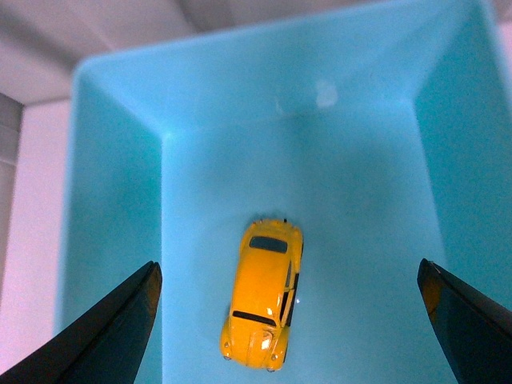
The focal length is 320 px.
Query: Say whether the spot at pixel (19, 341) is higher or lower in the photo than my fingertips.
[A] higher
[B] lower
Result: [B]
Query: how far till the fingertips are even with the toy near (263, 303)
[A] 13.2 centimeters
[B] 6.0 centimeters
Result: [B]
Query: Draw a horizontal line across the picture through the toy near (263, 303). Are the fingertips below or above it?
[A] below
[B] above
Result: [B]
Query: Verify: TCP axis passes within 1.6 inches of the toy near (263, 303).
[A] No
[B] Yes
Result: [A]
